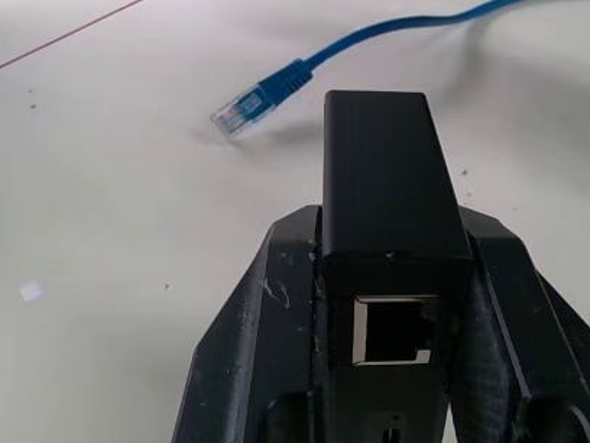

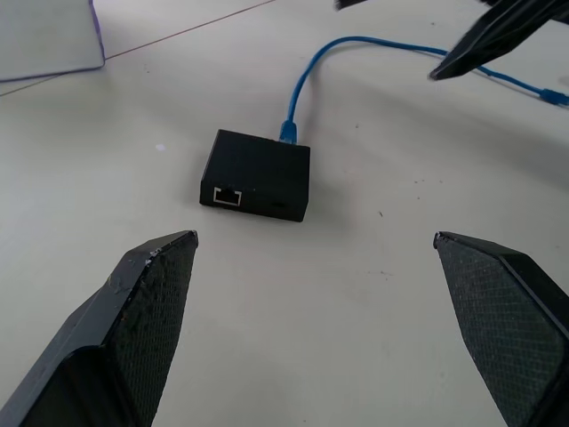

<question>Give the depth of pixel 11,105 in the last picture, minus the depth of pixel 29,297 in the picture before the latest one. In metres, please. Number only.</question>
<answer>0.056</answer>
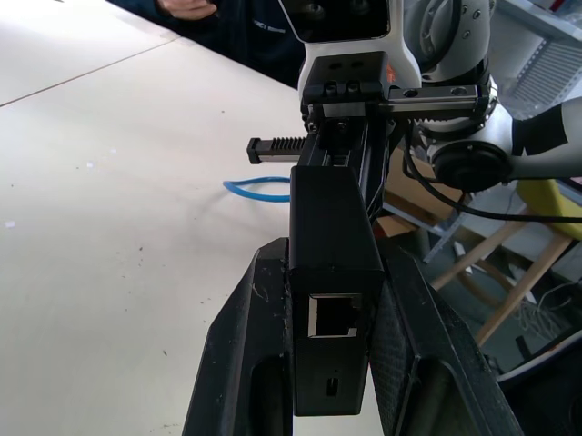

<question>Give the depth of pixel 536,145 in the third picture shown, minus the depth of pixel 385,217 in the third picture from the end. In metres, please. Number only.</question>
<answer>0.223</answer>
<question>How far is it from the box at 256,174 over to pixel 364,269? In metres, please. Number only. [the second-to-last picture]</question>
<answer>0.073</answer>
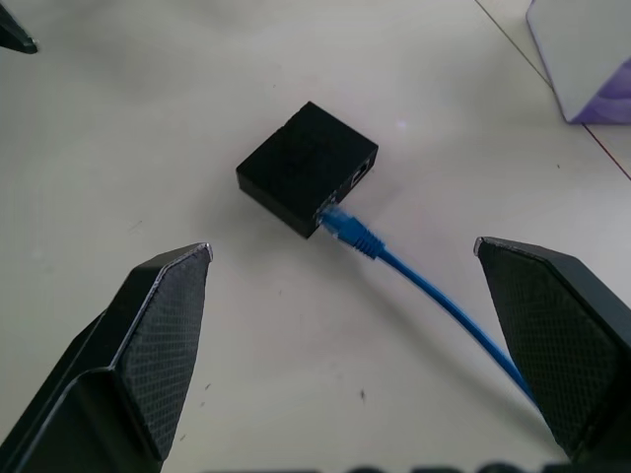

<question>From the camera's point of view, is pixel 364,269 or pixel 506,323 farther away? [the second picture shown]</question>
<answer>pixel 364,269</answer>
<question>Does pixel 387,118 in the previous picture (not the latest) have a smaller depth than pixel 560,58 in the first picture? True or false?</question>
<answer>true</answer>
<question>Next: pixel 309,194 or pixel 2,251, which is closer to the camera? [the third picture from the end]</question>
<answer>pixel 2,251</answer>
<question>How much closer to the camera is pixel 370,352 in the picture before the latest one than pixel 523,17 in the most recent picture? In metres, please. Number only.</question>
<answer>0.195</answer>
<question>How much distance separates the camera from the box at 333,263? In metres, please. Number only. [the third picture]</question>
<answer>0.070</answer>
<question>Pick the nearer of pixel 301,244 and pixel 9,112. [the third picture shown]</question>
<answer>pixel 301,244</answer>
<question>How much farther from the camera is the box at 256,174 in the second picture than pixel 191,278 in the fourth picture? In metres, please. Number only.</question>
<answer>0.095</answer>
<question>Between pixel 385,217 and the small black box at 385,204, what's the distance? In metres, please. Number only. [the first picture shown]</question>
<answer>0.003</answer>
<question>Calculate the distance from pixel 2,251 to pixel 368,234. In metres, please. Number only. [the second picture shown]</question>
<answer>0.173</answer>
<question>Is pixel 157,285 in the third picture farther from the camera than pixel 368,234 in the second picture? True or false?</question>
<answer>true</answer>
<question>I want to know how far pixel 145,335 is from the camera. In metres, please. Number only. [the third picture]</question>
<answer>0.212</answer>
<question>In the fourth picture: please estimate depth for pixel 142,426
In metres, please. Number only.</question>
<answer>0.063</answer>
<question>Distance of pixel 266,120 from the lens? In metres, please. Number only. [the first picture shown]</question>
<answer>0.214</answer>
